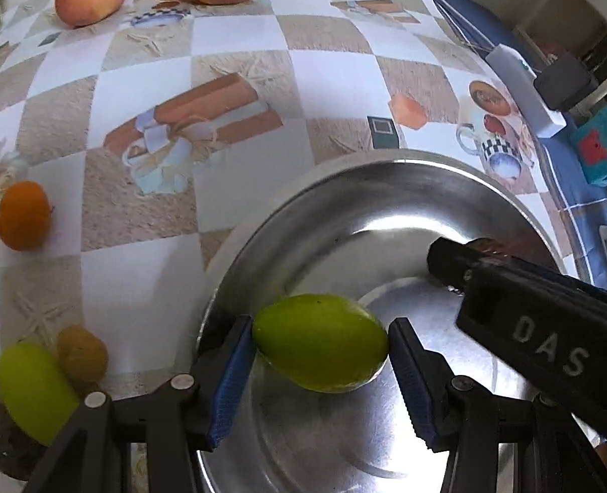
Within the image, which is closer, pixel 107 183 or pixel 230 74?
pixel 107 183

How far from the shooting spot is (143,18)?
0.589ft

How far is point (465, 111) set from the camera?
0.206 meters

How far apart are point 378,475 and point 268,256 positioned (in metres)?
0.127

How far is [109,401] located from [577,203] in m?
0.368

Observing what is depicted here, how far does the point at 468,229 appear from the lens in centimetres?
16.9

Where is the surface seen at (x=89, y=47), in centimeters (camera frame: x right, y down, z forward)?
(-16.9, -15.2, 15.8)

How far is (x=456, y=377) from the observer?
0.241 feet

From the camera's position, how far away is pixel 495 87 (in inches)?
8.85

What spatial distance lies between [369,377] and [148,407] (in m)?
0.078

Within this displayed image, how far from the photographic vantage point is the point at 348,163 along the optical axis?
0.443 feet

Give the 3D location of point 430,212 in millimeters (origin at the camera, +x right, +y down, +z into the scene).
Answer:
(72, -19, 166)

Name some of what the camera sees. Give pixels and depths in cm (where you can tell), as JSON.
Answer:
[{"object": "green mango", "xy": [320, 342], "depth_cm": 10.3}, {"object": "dark fruit", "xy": [1, 435]}, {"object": "steel bowl", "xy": [313, 209], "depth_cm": 13.7}, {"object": "brownish kiwi", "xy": [81, 352], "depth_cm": 10.0}]

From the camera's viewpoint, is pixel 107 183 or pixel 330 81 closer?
pixel 107 183

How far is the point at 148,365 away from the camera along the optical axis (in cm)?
12.2

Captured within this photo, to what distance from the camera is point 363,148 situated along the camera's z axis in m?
0.177

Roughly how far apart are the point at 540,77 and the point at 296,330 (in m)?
0.339

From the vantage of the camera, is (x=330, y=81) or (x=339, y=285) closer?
(x=339, y=285)
